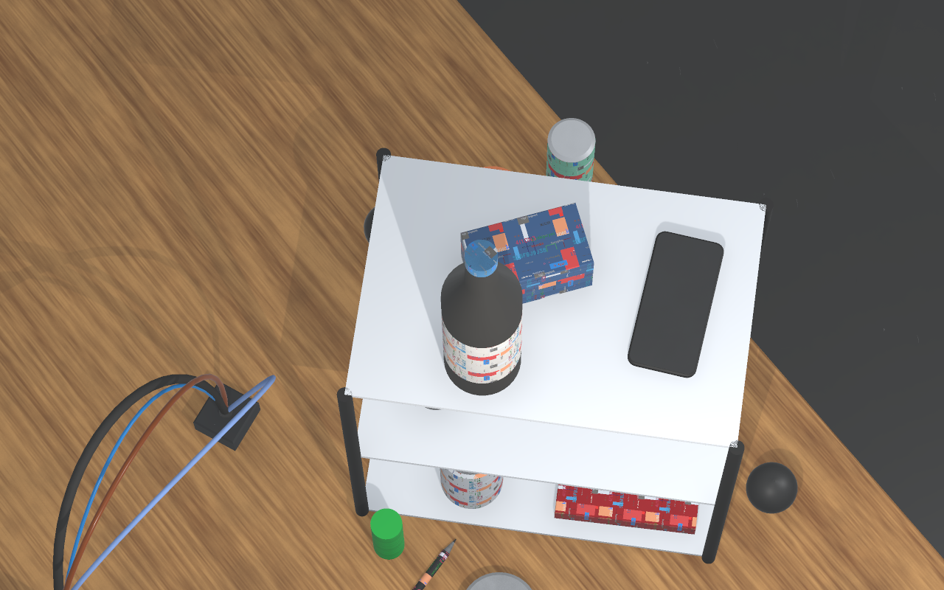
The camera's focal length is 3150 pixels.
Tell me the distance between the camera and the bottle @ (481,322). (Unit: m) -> It's 2.89 meters away.
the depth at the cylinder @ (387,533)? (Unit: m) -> About 3.39 meters from the camera.
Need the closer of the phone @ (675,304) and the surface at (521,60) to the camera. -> The closer one is the phone @ (675,304).
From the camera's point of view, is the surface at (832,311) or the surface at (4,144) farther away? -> the surface at (832,311)
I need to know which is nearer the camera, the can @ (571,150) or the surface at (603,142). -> The can @ (571,150) is the nearer one.
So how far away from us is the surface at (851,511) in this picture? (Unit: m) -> About 3.48 meters from the camera.
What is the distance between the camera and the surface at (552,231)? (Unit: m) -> Close to 3.06 meters.
